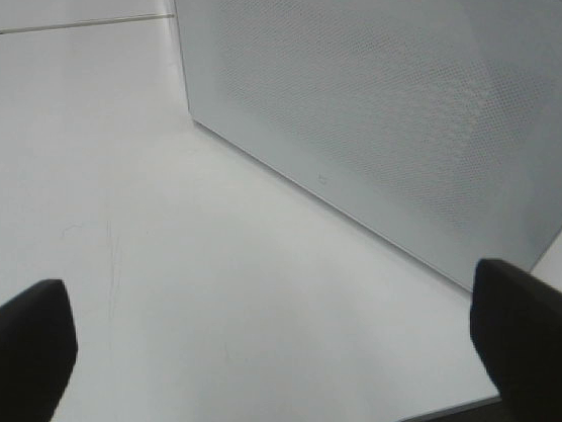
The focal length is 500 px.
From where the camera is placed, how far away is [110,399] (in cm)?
35.4

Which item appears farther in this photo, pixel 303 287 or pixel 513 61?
pixel 303 287

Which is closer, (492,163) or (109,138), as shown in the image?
(492,163)

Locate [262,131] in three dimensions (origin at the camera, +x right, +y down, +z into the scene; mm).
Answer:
(-17, -74, 461)

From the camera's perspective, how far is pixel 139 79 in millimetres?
594

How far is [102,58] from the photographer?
61.9 centimetres

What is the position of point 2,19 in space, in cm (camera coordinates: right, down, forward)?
(-38.0, -26.0, 66.7)

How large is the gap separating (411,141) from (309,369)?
0.180 metres

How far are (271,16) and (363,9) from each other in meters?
0.082

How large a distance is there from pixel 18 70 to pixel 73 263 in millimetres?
309

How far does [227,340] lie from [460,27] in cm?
26.7

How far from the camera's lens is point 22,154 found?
0.506 m

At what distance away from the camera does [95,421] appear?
345 millimetres

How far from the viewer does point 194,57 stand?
0.457 meters

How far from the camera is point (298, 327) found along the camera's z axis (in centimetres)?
39.4

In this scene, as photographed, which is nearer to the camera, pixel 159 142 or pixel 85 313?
pixel 85 313

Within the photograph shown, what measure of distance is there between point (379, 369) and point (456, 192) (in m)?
0.140

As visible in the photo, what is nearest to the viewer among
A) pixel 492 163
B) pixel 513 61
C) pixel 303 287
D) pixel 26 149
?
pixel 513 61

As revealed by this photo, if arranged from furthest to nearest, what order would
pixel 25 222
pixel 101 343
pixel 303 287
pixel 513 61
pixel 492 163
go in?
pixel 25 222 > pixel 303 287 > pixel 101 343 > pixel 492 163 > pixel 513 61

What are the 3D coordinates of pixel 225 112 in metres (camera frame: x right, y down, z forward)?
(-0.054, -0.096, 0.483)

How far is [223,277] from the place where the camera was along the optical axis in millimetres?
420

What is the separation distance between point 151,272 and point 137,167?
0.128 meters

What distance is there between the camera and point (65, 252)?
1.414ft
